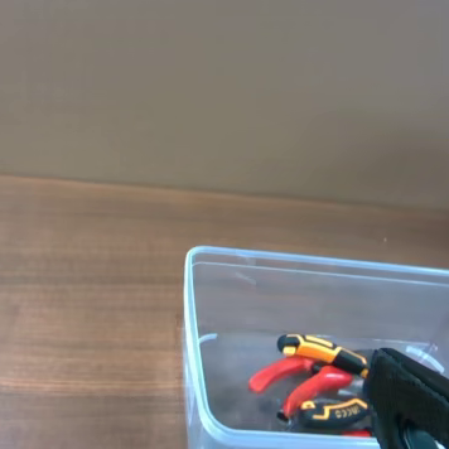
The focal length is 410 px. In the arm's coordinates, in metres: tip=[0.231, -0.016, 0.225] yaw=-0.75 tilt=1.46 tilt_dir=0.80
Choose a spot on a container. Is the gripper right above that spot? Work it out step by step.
Container: pixel (431, 312)
Where the gripper would land: below the image
Gap right in the image ≈ 0.302 m
Gap up in the image ≈ 0.249 m
Image right, in the arm's axes = (cos(yaw), sin(yaw)) = (cos(-0.75), sin(-0.75)) = (0.732, -0.682)
Image up, in the arm's axes = (-sin(yaw), cos(yaw)) = (0.682, 0.732)
Move = gap right × image right + gap up × image up = 0.302 × (0.732, -0.682) + 0.249 × (0.682, 0.732) = (0.391, -0.024) m
New position = tip + move = (0.231, -0.016) + (0.391, -0.024) = (0.622, -0.040) m
Length of the move = √(0.391² + (-0.024)²) = 0.392 m
Lined up (within 0.02 m)? 0.392 ≥ 0.02, so no
